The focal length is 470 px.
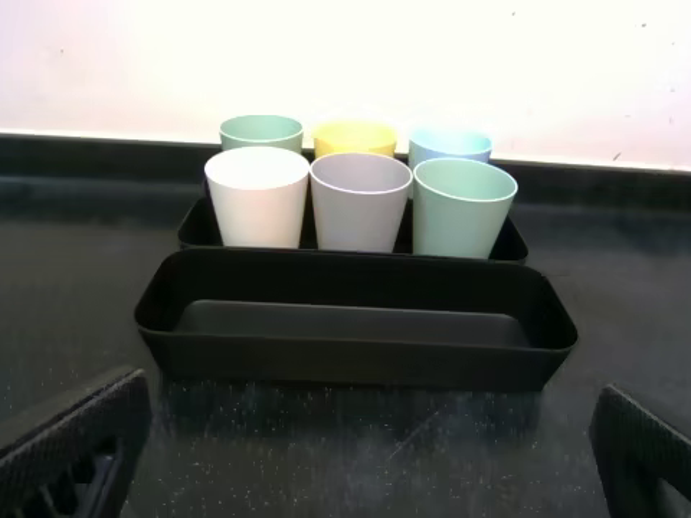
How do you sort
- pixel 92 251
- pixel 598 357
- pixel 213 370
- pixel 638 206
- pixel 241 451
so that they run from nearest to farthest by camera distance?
pixel 241 451 → pixel 213 370 → pixel 598 357 → pixel 92 251 → pixel 638 206

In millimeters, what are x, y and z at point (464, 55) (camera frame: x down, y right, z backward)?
(-192, 112, -438)

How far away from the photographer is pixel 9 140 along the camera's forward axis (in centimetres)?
47.0

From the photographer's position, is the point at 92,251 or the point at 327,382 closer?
the point at 327,382

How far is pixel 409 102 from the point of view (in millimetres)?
460

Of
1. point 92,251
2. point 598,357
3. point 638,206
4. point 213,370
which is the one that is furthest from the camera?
point 638,206

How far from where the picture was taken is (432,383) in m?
0.27

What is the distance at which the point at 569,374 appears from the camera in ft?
0.98

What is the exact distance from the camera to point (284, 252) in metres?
0.32

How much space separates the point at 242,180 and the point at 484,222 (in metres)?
0.19

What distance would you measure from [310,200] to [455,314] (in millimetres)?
142

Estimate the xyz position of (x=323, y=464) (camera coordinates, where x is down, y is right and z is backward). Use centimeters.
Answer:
(10.4, -1.1, -23.5)

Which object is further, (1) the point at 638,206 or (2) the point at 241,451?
(1) the point at 638,206

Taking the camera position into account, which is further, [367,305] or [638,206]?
[638,206]

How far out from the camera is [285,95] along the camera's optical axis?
1.489ft

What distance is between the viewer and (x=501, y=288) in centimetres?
32.7

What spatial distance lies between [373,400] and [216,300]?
0.14 m

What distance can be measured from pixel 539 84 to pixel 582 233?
15.5 centimetres

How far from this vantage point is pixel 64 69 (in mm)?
440

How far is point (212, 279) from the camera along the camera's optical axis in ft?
1.09

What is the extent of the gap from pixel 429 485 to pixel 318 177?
0.22 metres

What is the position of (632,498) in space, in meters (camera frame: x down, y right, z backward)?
(0.040, 0.048, -0.077)

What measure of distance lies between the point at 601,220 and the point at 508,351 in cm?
32.2
